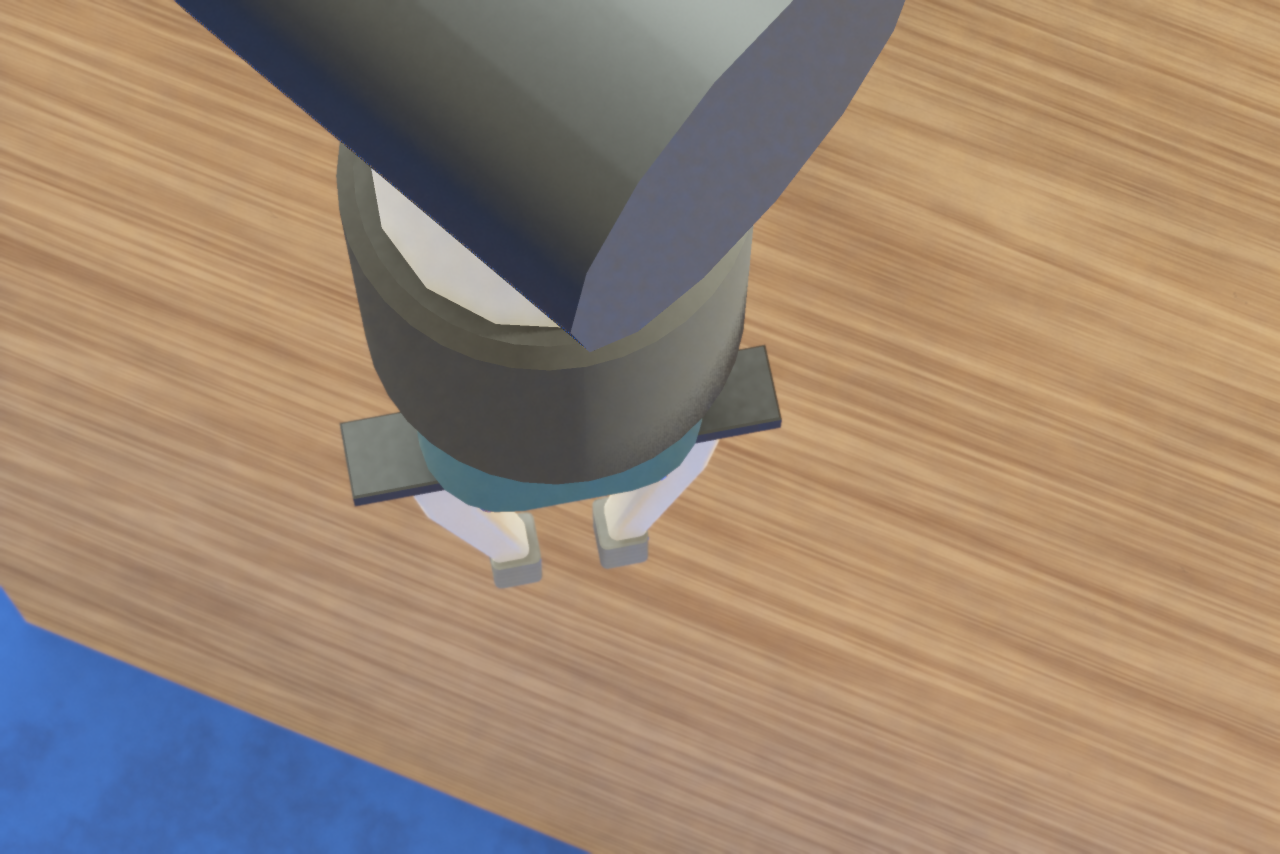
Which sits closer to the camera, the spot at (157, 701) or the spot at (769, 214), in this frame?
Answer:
spot at (769, 214)
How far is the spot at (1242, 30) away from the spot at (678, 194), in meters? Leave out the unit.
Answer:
0.187
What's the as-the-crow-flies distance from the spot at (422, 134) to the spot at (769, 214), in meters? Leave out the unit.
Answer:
0.340
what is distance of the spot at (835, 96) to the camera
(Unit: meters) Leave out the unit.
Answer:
0.508
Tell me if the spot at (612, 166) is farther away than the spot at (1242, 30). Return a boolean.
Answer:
false
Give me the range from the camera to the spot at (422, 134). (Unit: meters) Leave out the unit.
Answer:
0.469
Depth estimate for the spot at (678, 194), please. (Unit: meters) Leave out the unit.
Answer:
0.474
